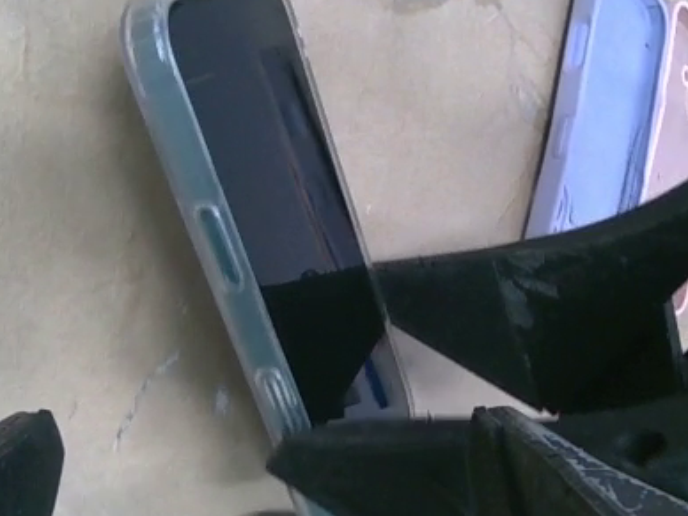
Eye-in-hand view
1. How far back from the lens is point column 531, row 140?
[A] 589 mm [B] 1996 mm [C] 1084 mm [D] 320 mm
D
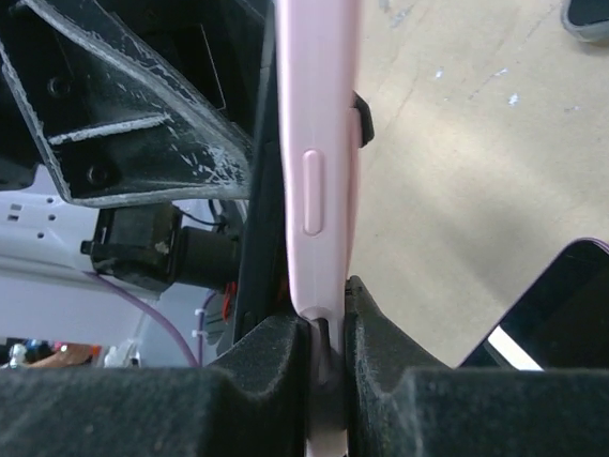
2. How far back from the lens is point column 174, row 293?
[A] 1189 mm [B] 734 mm
B
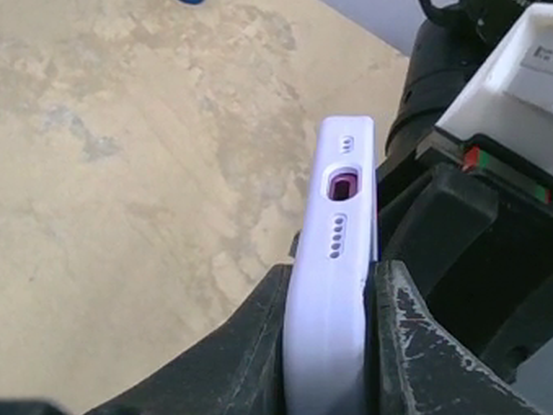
3. How far back from the lens is point column 141, row 356?
[A] 689 mm [B] 458 mm
B
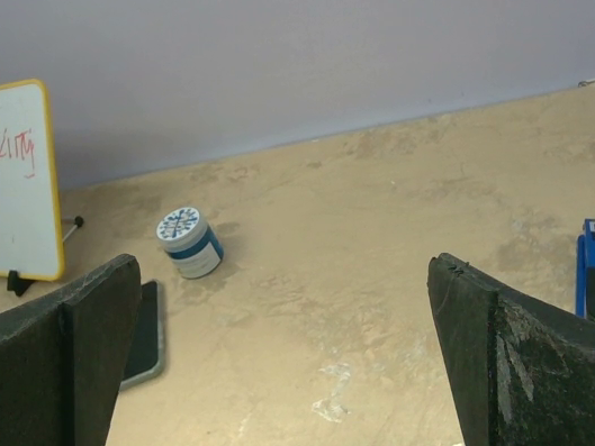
4. How far back from the lens is point column 170, row 385?
[A] 802 mm [B] 513 mm [C] 1253 mm
B
